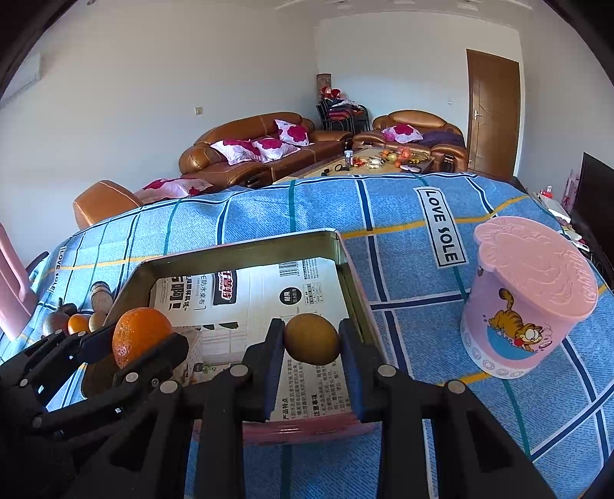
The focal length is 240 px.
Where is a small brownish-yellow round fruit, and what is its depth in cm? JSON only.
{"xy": [311, 337], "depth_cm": 10.6}
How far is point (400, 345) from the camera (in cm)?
15.7
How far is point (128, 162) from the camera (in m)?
1.581
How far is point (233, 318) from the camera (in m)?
0.190
